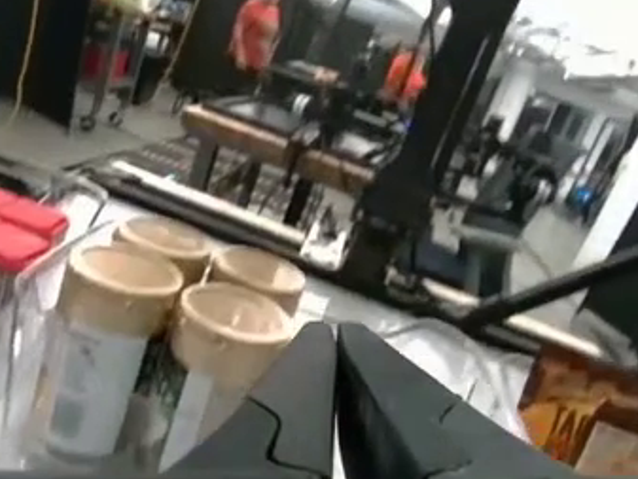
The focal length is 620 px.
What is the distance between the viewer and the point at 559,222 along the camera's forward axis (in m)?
4.63

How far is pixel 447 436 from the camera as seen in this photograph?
6.6cm

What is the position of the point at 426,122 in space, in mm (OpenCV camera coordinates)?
(115, -127, 672)

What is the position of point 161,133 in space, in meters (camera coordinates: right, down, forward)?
(-1.309, -0.881, 5.033)

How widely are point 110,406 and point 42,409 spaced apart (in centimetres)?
3.9

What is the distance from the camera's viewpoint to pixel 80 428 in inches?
11.85

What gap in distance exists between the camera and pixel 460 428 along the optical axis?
0.07 metres

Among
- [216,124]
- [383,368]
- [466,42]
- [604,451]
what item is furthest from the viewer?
[216,124]

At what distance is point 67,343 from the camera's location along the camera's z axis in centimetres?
29.0

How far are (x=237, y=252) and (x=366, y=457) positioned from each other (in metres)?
0.31

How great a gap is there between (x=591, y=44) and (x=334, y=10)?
188.2cm

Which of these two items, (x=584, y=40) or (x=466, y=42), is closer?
(x=466, y=42)

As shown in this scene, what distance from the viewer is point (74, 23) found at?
450.8 centimetres

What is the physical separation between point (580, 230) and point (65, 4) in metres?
4.16

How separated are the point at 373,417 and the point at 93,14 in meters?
5.08

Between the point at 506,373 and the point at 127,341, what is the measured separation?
0.50m

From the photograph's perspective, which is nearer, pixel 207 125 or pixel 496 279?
pixel 207 125

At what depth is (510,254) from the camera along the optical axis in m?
2.14

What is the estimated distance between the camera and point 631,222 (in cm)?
404.4

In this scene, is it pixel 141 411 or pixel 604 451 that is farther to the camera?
pixel 604 451

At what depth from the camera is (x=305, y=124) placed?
6.714 feet

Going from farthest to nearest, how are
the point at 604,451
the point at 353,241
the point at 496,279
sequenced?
1. the point at 496,279
2. the point at 353,241
3. the point at 604,451

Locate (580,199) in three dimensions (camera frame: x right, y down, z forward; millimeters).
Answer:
(1891, -289, 4567)
